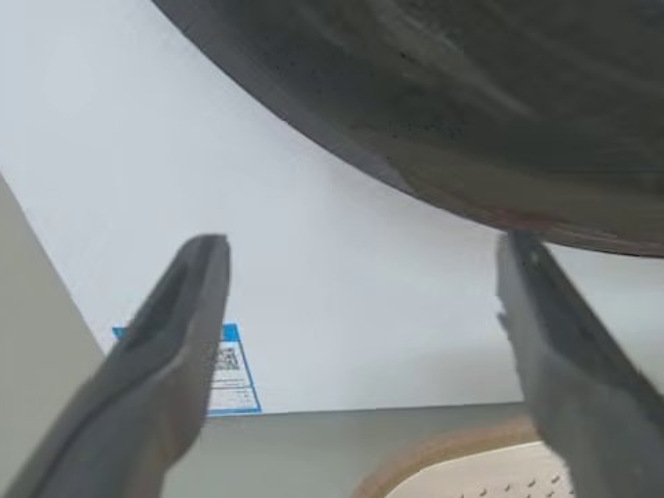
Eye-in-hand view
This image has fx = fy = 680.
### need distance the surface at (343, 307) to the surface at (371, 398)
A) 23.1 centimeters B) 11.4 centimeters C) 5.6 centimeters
B) 11.4 centimeters

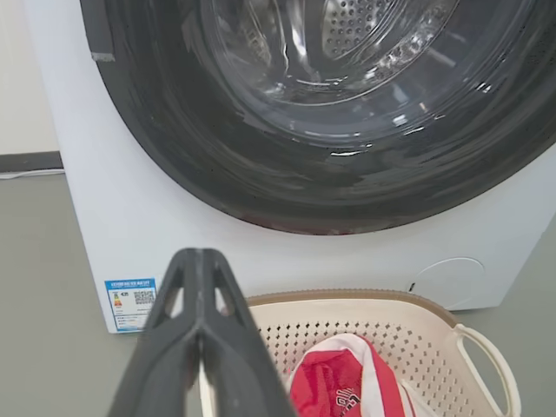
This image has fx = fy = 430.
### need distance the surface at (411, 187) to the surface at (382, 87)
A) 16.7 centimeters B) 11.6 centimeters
B) 11.6 centimeters

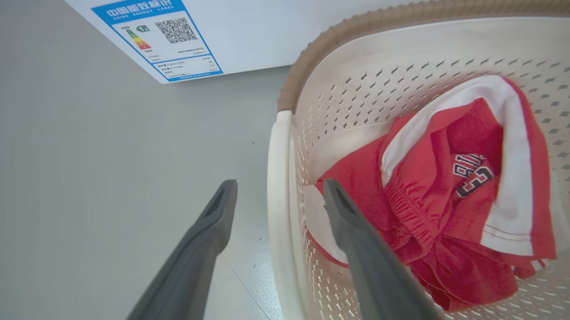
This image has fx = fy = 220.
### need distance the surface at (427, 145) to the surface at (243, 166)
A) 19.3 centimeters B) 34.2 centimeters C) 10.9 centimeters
A) 19.3 centimeters

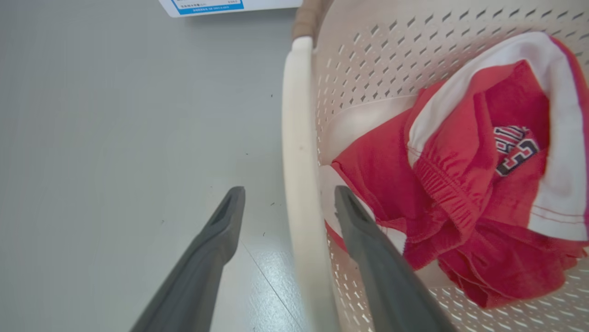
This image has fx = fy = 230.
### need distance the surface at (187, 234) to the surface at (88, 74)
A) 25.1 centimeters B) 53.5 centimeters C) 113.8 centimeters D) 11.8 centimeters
A) 25.1 centimeters

